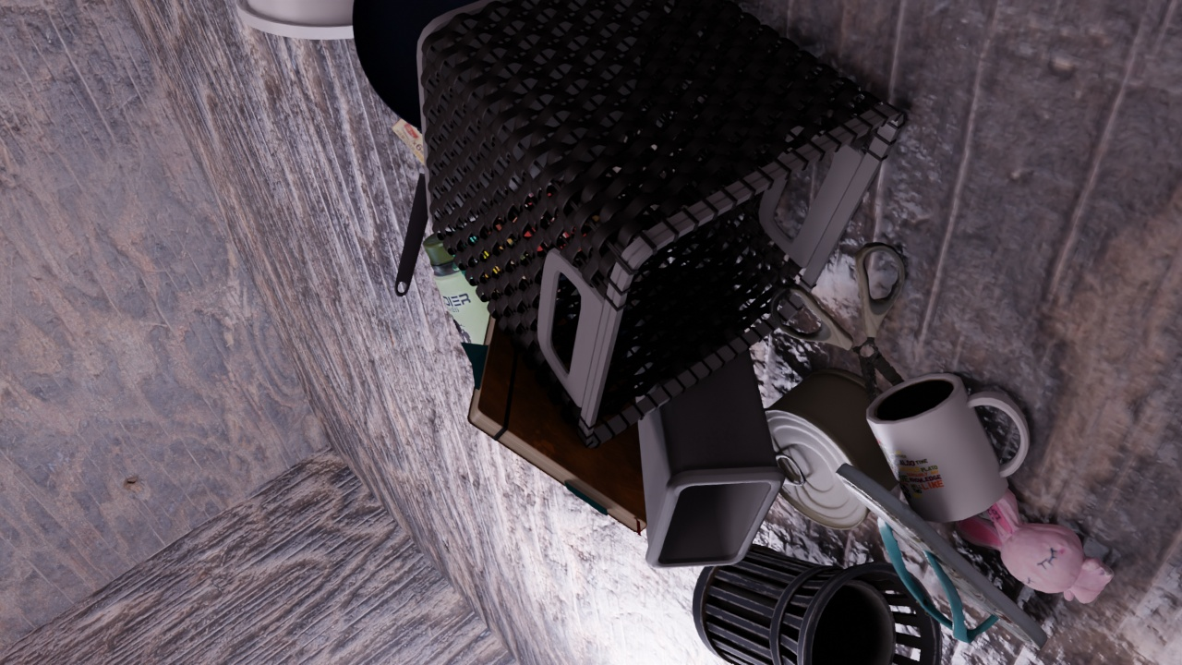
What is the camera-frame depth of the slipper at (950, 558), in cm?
68.7
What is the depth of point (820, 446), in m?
0.73
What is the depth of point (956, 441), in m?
0.61
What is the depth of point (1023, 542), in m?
0.63
